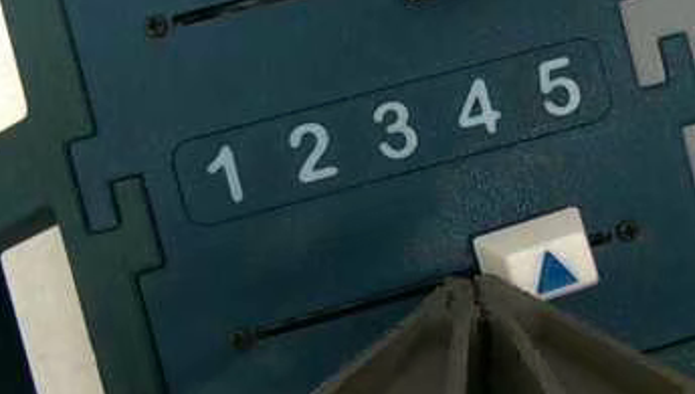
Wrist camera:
1. What's the camera's distance to the bottom slider (m)? Leave out the unit. Write "NOT_FOUND" for anything that's not in the picture.
0.149
